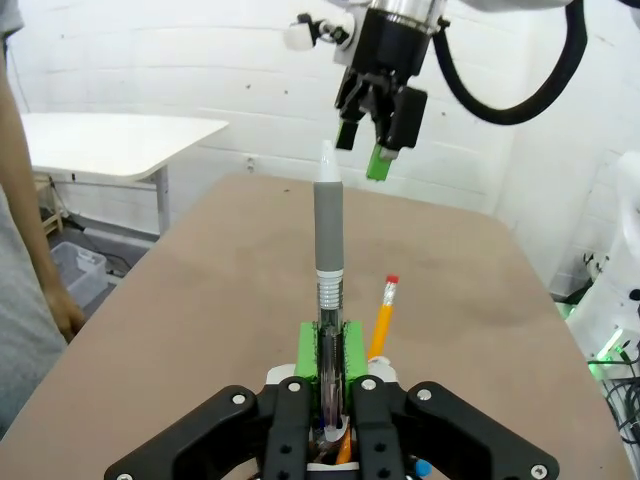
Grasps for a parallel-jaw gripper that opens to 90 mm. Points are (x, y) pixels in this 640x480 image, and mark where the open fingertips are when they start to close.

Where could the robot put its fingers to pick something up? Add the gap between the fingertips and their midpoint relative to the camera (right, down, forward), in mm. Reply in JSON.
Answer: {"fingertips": [[355, 330], [401, 338]], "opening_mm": 29, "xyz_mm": [35, 53, 208]}

